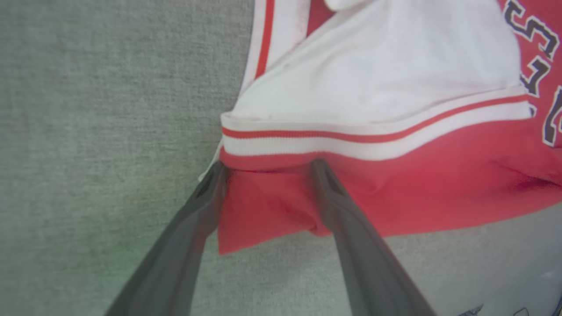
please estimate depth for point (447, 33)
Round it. 11 cm
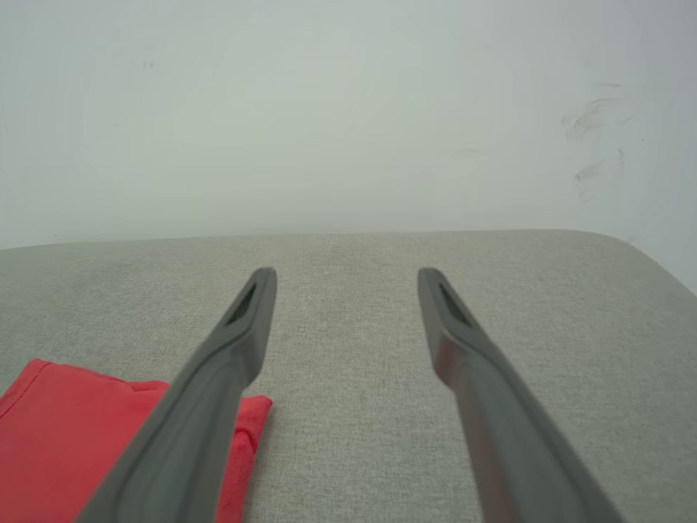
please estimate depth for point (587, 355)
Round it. 30 cm
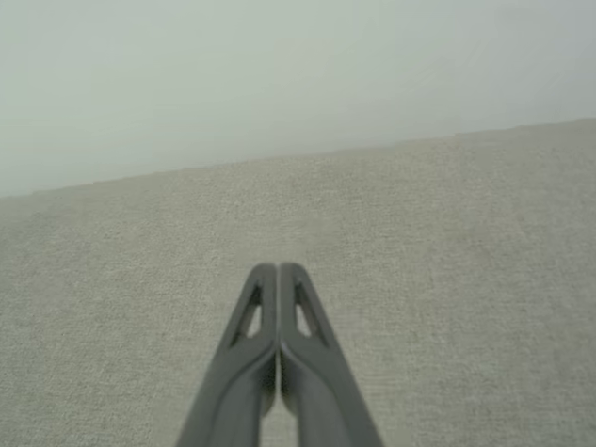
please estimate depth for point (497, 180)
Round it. 38 cm
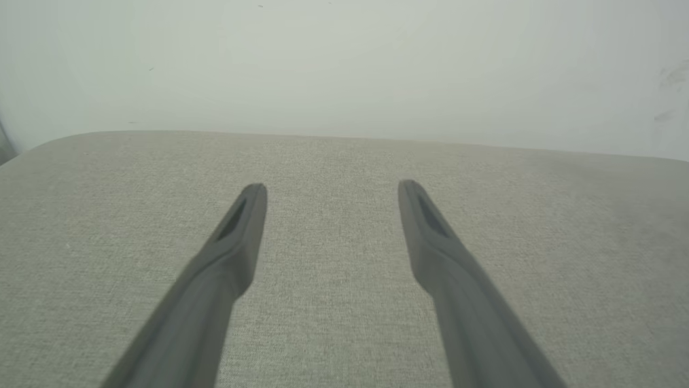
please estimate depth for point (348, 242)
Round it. 29 cm
